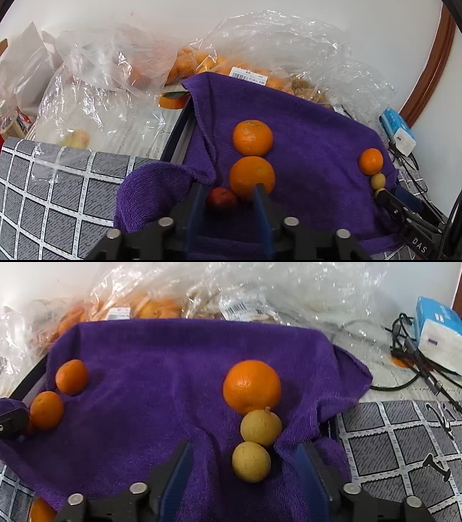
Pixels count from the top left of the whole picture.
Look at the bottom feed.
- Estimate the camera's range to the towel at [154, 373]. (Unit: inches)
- Around 8.3 inches.
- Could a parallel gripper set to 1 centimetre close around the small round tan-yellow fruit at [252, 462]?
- No.
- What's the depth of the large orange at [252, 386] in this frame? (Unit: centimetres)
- The depth is 15.1 centimetres.
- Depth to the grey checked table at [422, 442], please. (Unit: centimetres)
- 13.9 centimetres from the camera.
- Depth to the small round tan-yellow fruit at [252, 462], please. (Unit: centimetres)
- I'd estimate 12.3 centimetres.
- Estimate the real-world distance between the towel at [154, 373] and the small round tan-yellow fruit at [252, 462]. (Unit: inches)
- Best guess: 5.5 inches.
